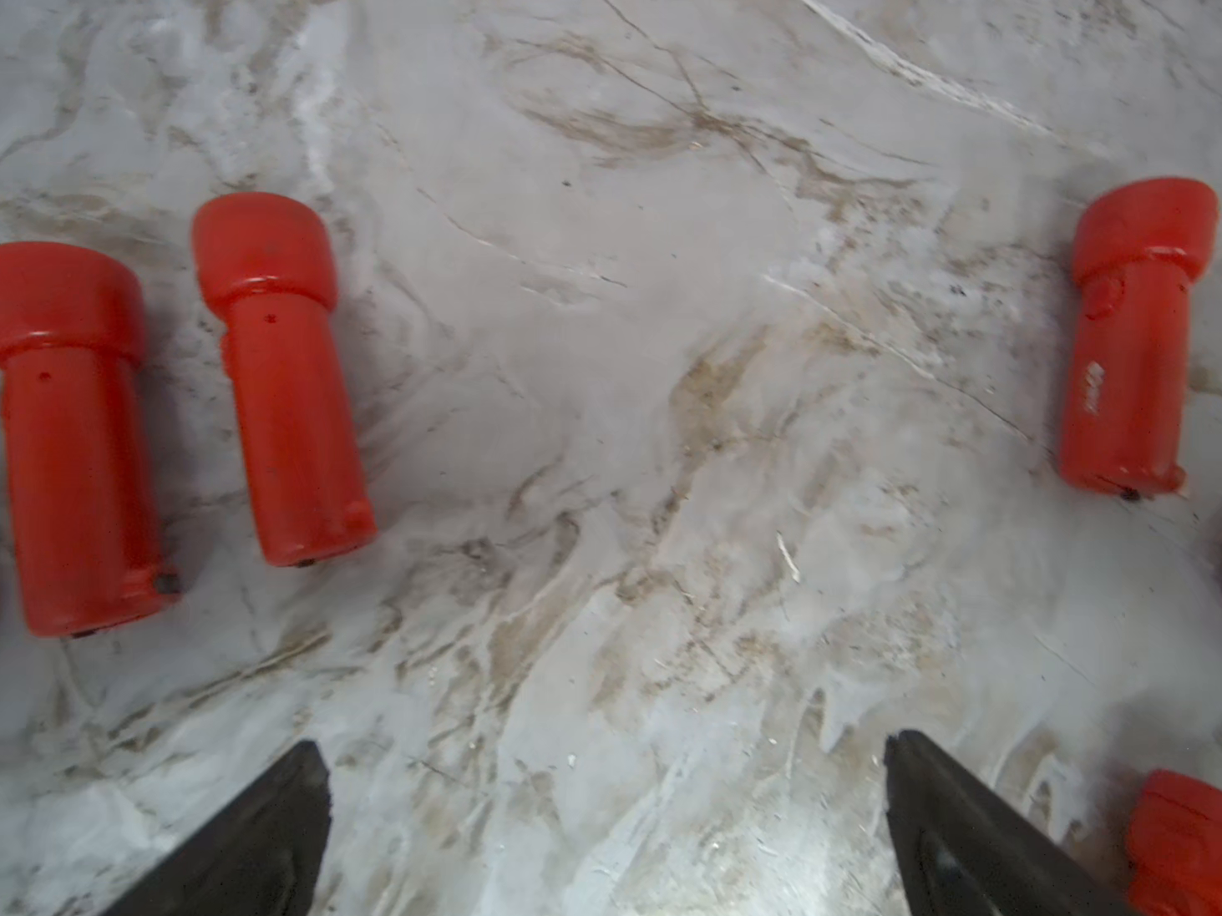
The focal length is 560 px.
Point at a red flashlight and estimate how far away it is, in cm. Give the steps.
Pixel: (59, 311)
Edges: (49, 243), (98, 628)
Span in the image = √((98 − 49)² + (628 − 243)²) = 388 px
Physical span ≈ 12.1 cm
Depth = focal length × physical span ÷ span in the image = 560 × 12.1 ÷ 388 = 17.5 cm
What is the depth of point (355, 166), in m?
0.25
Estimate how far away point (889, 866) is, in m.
0.21
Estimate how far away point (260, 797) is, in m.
0.08
